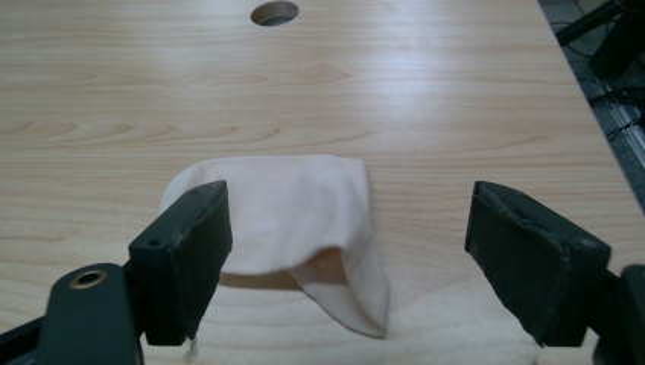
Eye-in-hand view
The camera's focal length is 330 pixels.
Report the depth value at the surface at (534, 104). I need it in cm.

approximately 23.4 centimetres

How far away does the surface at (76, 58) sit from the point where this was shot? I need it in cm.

approximately 32.0 centimetres

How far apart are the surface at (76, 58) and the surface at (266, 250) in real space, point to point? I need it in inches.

approximately 11.6 inches

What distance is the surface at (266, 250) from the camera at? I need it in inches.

approximately 7.4 inches

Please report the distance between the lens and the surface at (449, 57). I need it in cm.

approximately 27.2 centimetres

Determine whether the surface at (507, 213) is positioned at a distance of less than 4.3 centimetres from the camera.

no

